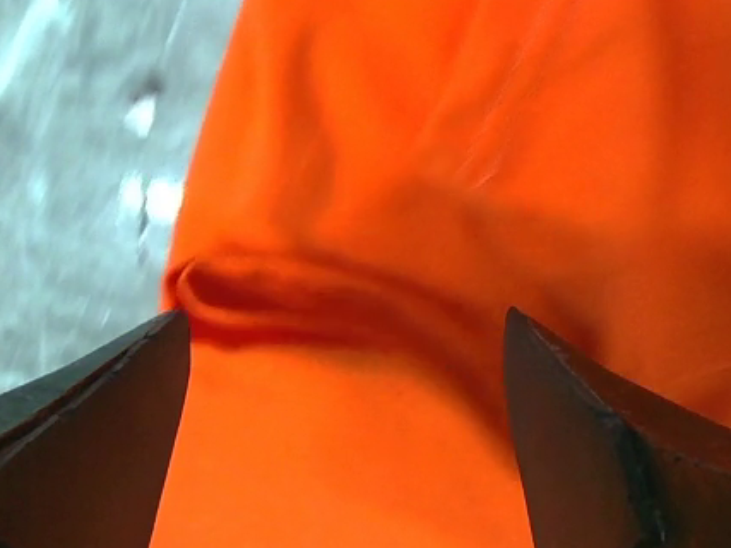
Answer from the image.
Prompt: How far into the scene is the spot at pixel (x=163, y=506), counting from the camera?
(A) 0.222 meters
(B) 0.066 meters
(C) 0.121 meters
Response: A

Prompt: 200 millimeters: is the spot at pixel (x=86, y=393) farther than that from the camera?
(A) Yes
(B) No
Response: B

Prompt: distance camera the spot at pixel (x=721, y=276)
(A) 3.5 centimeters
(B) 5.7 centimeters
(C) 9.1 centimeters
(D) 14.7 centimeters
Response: D

